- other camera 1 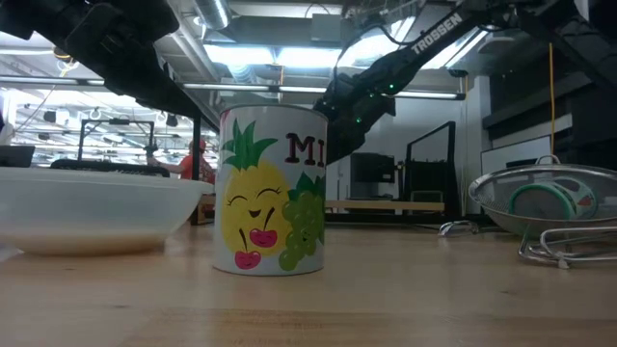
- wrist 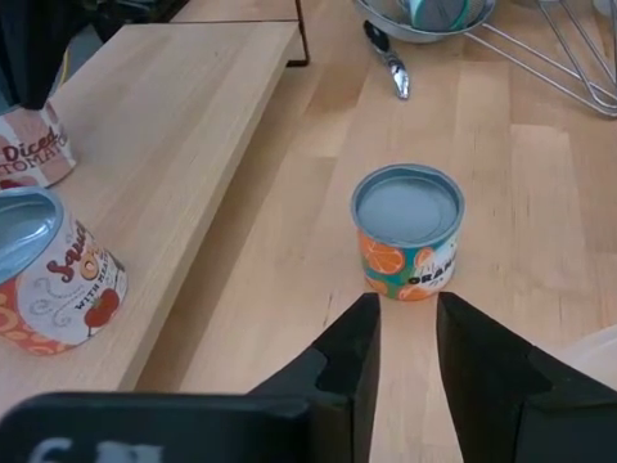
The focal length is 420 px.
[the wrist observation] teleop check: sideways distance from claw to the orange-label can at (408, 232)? Right 0.5 in
